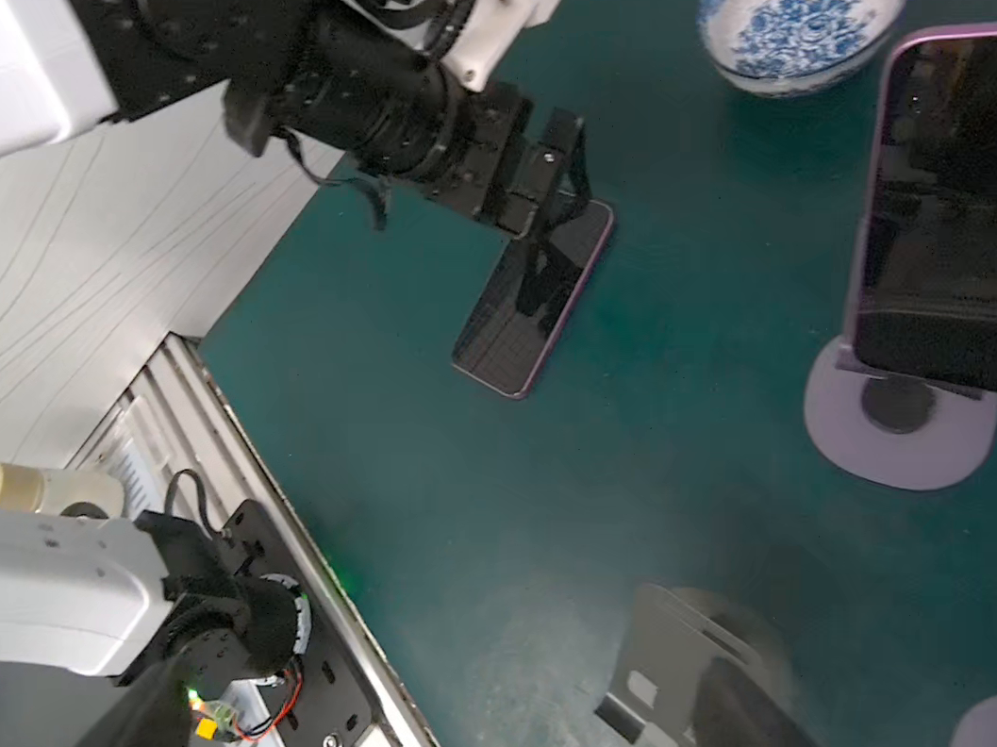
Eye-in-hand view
Does the pink-cased phone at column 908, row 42 lie within pixel columns width / 2 to width?
(A) yes
(B) no
=> A
Swiping the pink-cased phone away from the gripper: right or left, from the camera's view?
(A) left
(B) right
=> B
Someone sees this photo directly on a screen. Which half, left or right, should they look at to find the phone stand at column 895, row 428?
(A) right
(B) left
=> A
